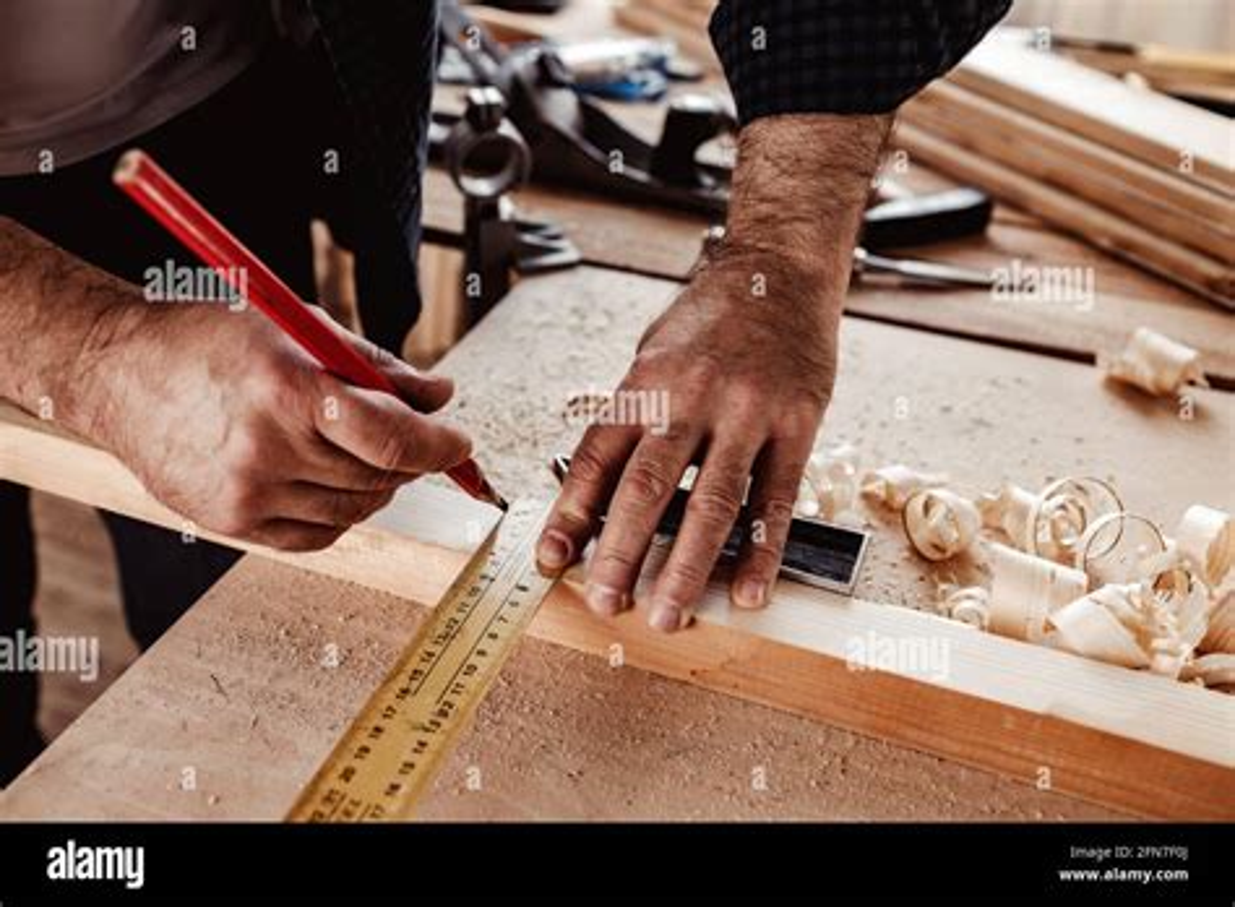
- the curled wood shaving located at [1134, 626] camera depth: 70.4 cm
- distance camera to the yellow tape measure: 64.4 cm
- the red pencil z-depth: 62.2 cm
- camera depth of point [225, 697]: 68.9 cm
- lens-to-point [720, 751] distance: 68.3 cm
